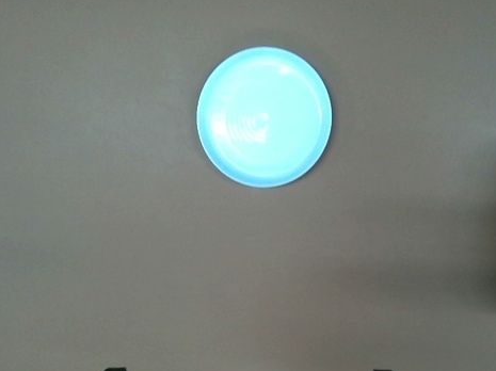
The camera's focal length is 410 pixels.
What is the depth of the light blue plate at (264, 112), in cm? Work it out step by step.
True size ≈ 18.7 cm
Opposite edges: (264, 47), (264, 187)
Size in the image = 187 - 47 = 140 px
Distance = focal length * true size / size in the image = 410 * 18.7 / 140 = 54.8 cm
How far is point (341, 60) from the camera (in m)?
0.559
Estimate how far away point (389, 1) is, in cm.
54.2
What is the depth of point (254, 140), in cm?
57.9
